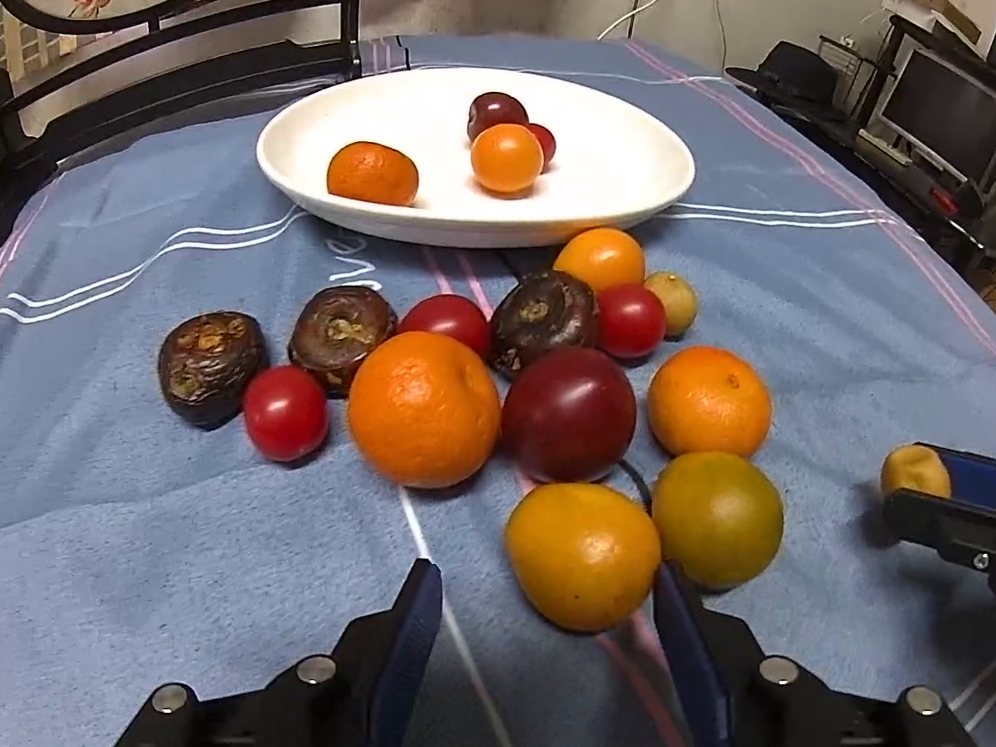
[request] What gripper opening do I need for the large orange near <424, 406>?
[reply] That'd be about 4.2 centimeters.
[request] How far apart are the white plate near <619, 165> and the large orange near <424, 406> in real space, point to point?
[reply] Close to 25.2 centimeters.
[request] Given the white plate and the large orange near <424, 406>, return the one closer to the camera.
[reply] It looks like the large orange is nearer.
